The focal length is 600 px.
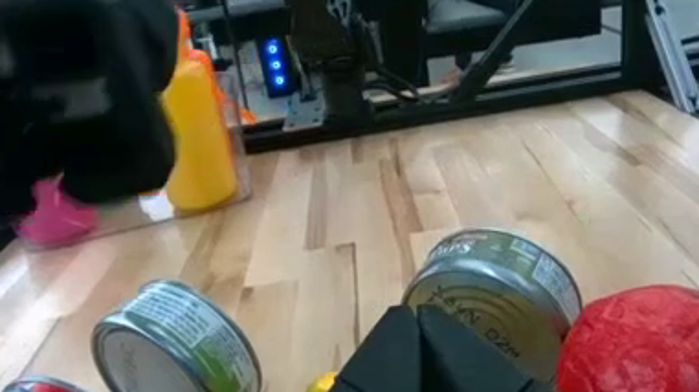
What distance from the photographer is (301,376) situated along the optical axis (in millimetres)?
343

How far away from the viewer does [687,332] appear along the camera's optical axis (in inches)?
8.48

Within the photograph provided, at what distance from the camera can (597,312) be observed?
0.24 meters

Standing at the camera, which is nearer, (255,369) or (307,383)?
(255,369)

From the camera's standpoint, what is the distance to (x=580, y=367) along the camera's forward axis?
0.766 feet

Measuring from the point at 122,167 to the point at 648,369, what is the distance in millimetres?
196

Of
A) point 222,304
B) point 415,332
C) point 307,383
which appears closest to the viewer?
point 415,332

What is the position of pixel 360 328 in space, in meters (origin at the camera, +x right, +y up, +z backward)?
(0.007, -0.085, -0.378)

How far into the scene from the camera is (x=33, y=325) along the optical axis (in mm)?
452

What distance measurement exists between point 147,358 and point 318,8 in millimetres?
449

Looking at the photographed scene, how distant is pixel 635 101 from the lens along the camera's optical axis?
685 mm

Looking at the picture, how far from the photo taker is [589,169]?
21.15 inches

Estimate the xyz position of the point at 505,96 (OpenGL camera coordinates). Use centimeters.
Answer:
(19.3, 12.3, -73.4)

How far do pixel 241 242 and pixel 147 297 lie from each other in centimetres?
23.6

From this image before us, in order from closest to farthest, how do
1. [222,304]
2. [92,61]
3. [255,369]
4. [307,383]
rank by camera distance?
[92,61] < [255,369] < [307,383] < [222,304]

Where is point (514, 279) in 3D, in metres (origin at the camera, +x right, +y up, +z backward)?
(0.075, -0.038, -0.266)

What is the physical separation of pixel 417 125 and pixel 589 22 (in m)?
0.38

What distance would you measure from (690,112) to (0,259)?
2.360 feet

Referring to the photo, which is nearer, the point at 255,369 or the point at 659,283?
the point at 255,369

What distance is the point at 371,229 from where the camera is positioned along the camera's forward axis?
1.650 feet

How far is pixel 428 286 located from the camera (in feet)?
0.92

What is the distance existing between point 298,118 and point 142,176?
598mm

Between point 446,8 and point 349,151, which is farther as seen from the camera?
point 446,8
